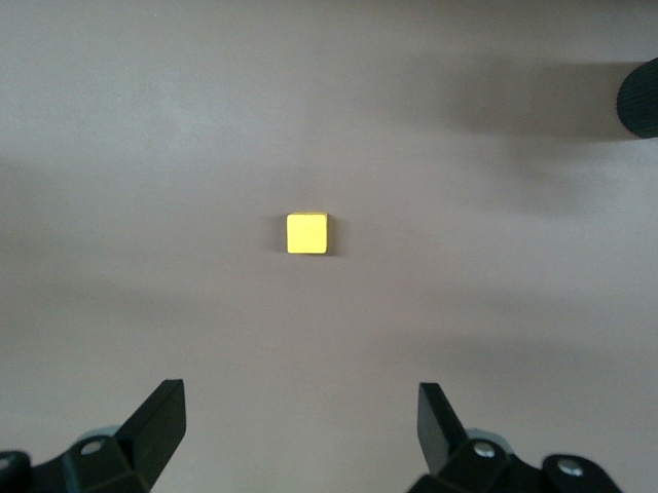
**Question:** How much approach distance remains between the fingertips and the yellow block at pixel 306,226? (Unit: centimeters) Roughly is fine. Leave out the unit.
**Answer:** 35

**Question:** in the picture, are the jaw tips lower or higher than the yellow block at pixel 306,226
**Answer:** Lower.

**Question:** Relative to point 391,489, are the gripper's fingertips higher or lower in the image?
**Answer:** Higher.

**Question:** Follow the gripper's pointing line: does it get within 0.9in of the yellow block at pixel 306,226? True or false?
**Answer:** False.

